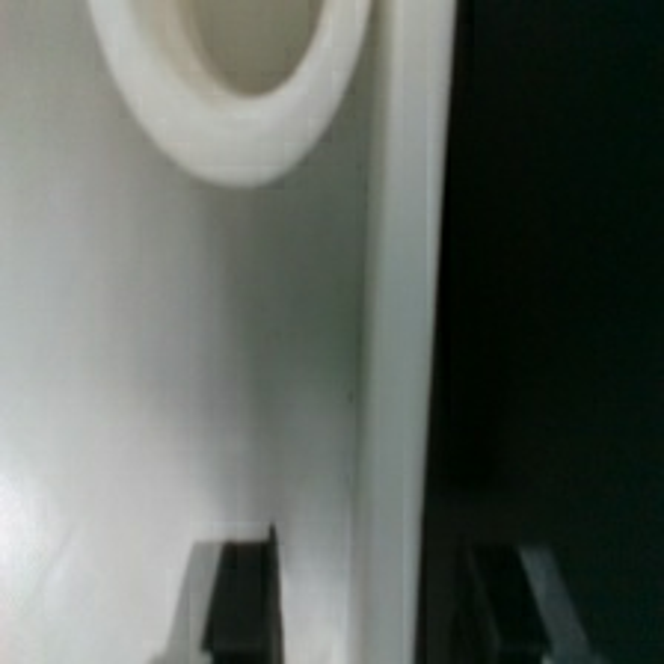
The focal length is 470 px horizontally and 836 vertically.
The camera sees point (508,173) at a depth of three inches.
Point (428,532) appears at a camera distance of three inches.
The distance between the camera and point (514,34) comes out to three inches.
Point (81,422) is at a depth of three inches.
From the viewpoint of this photo, point (84,428) is three inches away.
